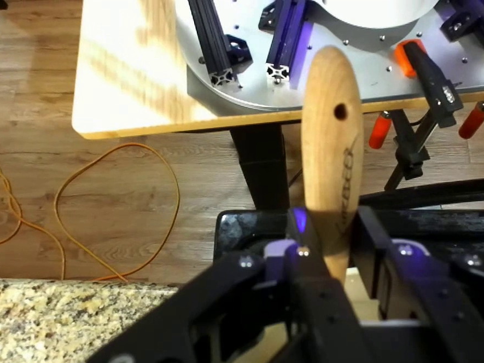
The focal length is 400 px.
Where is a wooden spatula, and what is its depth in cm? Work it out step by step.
Pixel: (333, 118)
Opposite edges: (302, 164), (362, 164)
Apparent size = 362 - 302 = 60 px
Physical size ≈ 2.3 cm
Distance = focal length · physical size / apparent size = 400 · 2.3 / 60 = 15.3 cm
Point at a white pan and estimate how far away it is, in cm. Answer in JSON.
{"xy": [369, 19], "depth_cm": 41.8}
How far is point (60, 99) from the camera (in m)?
1.571
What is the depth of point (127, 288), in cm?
41.9
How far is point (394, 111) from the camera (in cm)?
50.9
